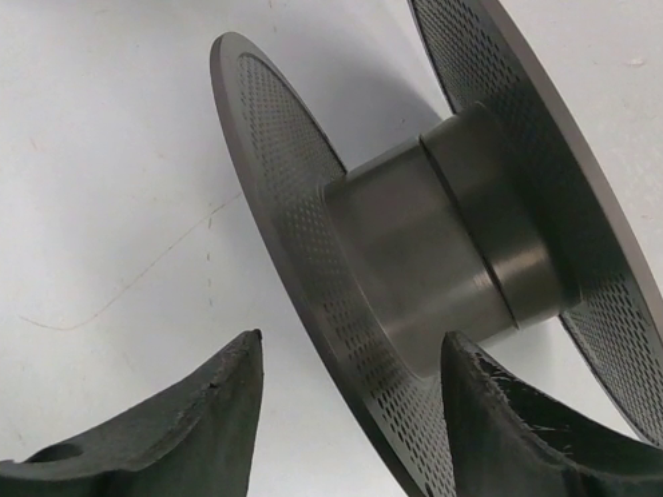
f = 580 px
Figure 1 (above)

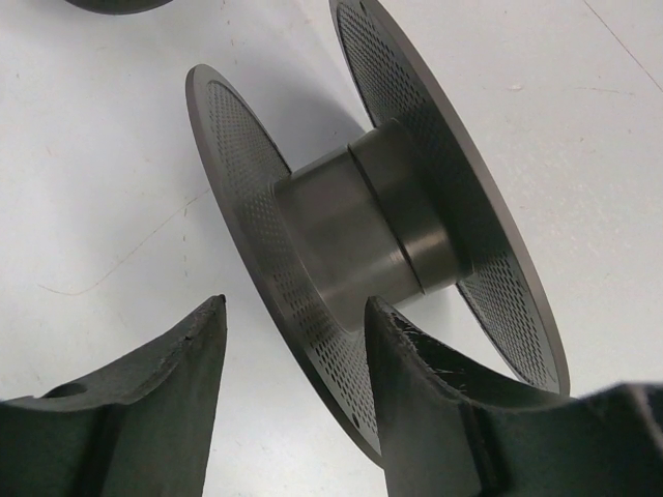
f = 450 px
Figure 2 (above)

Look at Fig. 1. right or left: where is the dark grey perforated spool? Right.
